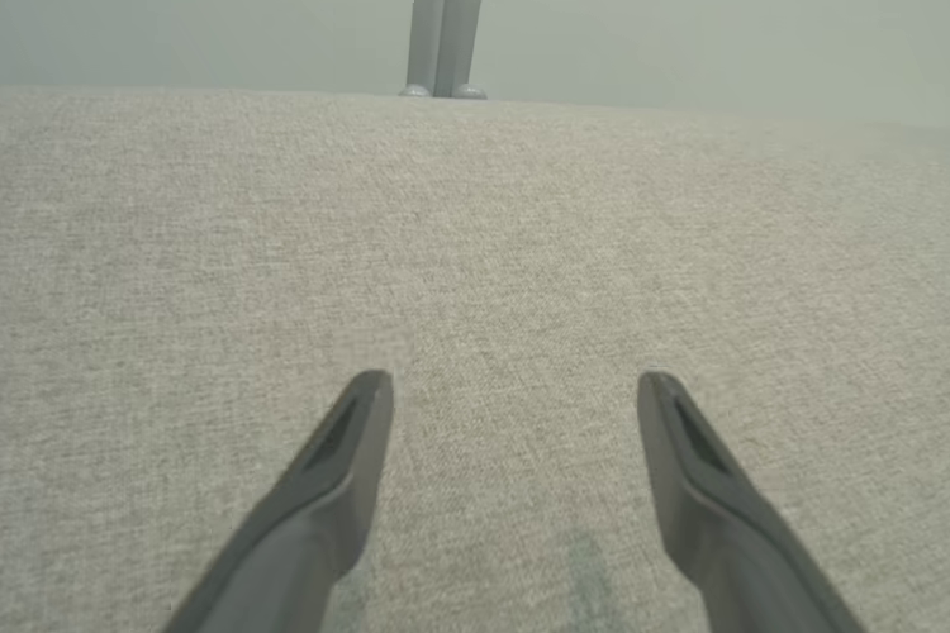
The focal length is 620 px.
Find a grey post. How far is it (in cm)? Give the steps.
Position in the image: (456, 6)
Opposite edges: (412, 7), (479, 10)
Size in pixels = √((479 − 412)² + (10 − 7)²) = 67 px
Real size ≈ 6.0 cm
Distance from the camera = focal length × real size / size in pixels = 620 × 6.0 / 67 = 55.5 cm
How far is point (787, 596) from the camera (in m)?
0.076
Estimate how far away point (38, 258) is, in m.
0.148
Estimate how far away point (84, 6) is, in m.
0.450
